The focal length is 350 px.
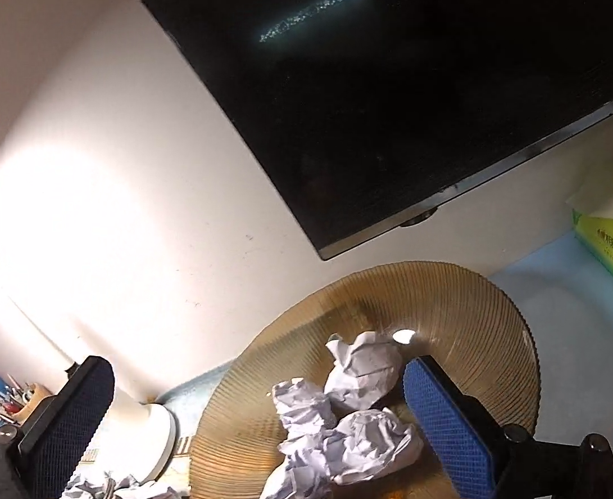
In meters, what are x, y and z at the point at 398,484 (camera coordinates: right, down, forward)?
(0.075, 0.170, 0.207)

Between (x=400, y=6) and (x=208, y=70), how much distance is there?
0.11m

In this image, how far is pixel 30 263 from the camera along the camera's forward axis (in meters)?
0.35

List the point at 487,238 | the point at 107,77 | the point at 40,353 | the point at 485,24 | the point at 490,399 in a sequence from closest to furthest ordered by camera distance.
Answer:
the point at 485,24 → the point at 490,399 → the point at 107,77 → the point at 487,238 → the point at 40,353

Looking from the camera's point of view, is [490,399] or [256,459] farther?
[256,459]

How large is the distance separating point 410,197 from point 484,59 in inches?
3.56

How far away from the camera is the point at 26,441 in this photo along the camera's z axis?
0.167ft

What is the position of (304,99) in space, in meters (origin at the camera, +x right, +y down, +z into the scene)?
(0.001, -0.078, 0.169)

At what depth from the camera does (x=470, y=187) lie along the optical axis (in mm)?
179

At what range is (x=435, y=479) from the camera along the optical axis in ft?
0.64

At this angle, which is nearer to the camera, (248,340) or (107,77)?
(107,77)

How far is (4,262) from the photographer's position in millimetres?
355

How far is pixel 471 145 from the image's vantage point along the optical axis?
0.17m

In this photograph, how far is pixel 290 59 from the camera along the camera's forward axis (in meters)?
0.16

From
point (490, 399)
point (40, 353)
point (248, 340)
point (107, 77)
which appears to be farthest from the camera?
point (40, 353)

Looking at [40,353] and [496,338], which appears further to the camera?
[40,353]

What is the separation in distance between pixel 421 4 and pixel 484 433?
18.3cm

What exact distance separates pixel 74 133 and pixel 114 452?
42.2 cm

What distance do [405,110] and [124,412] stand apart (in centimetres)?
46.6

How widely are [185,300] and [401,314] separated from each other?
0.759ft

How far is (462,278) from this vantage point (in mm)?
259

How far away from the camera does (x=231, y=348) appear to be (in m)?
0.40

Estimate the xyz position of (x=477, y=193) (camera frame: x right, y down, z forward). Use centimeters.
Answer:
(16.4, -5.3, 29.8)
